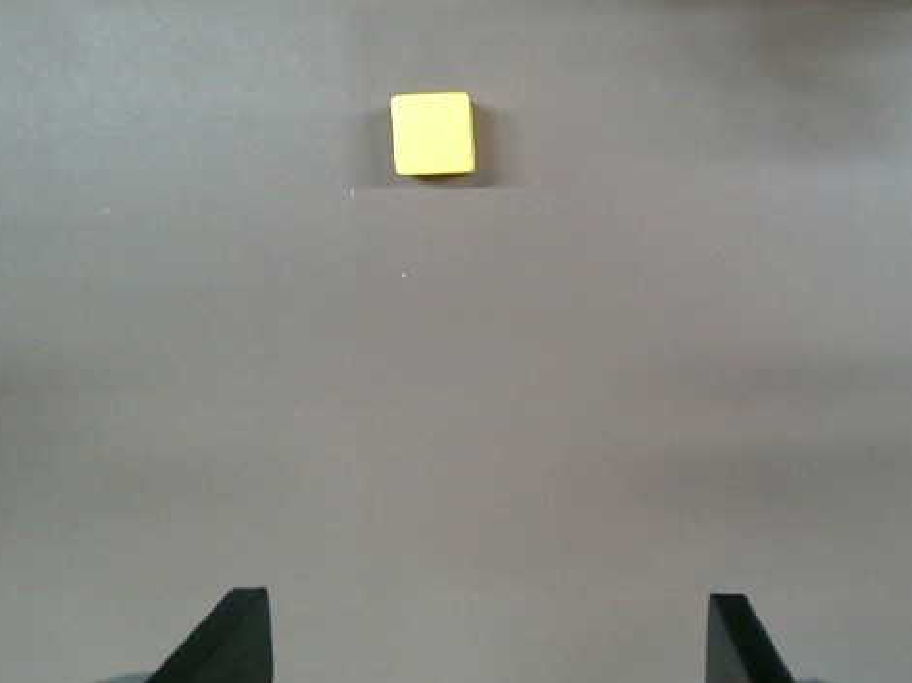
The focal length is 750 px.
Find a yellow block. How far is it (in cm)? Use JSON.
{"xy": [435, 133], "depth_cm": 46.9}
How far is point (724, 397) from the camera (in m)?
0.570
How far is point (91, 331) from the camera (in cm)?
54.0
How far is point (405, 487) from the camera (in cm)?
57.5
